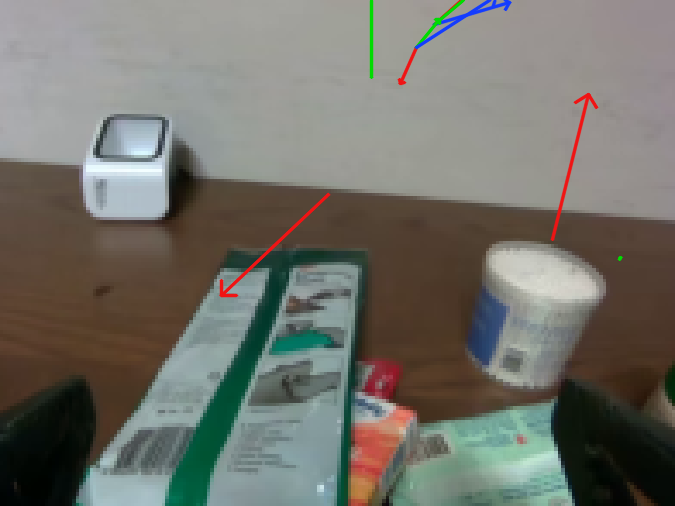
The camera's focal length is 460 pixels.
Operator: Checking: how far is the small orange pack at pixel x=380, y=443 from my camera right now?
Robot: 23.2 centimetres
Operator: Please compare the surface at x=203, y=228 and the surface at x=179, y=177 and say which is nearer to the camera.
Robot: The surface at x=203, y=228
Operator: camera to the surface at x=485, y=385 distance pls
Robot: 33.6 centimetres
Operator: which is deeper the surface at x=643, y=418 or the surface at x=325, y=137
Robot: The surface at x=325, y=137
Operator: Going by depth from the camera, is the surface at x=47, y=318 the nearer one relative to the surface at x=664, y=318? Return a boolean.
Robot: True
